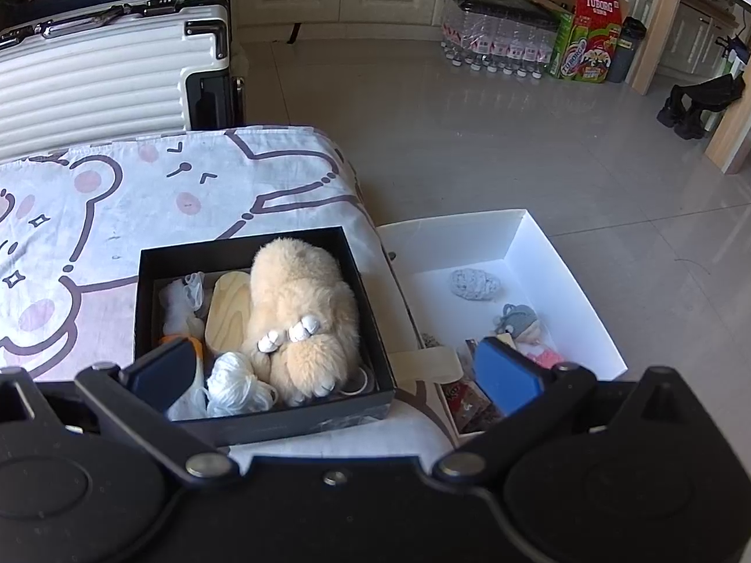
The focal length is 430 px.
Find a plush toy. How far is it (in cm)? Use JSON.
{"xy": [302, 314], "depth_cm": 33.9}
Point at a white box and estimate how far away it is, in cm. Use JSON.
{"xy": [551, 250], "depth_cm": 58.2}
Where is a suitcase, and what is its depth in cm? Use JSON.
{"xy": [87, 87], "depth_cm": 52.0}
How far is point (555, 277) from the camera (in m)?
0.571
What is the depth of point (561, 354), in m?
0.555
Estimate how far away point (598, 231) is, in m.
0.806
